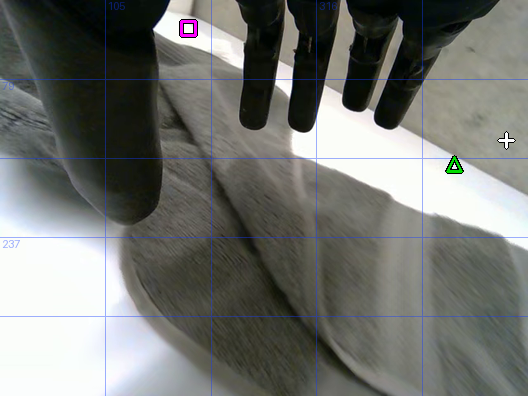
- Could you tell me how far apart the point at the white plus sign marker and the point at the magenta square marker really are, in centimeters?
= 69.2
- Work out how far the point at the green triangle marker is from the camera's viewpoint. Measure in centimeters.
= 57.6
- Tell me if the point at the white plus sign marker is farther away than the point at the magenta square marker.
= Nope
